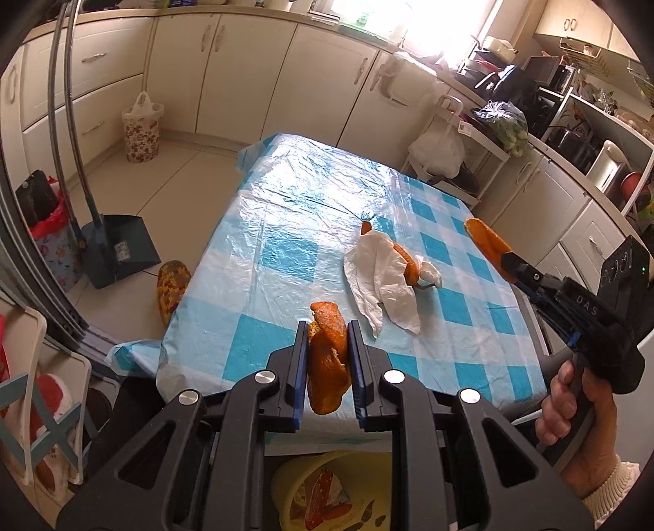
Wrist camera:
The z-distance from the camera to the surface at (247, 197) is 0.291 m.
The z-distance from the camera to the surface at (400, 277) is 0.262 m.
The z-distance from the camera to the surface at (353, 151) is 1.146 m.
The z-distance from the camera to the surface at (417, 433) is 0.053 m.
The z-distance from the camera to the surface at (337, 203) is 0.356 m.
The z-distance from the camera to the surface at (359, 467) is 0.362 m.
